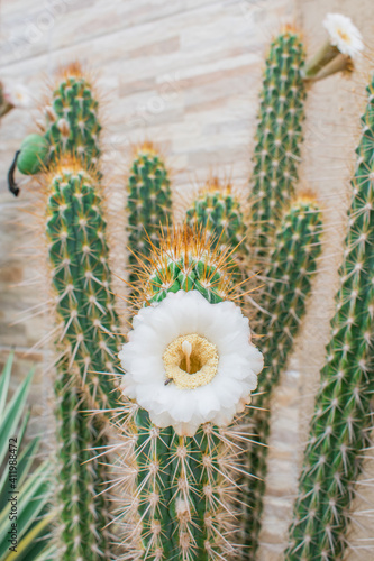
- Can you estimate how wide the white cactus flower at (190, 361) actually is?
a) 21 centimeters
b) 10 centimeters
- b)
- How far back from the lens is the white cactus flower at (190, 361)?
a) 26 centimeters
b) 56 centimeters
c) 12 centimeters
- b)
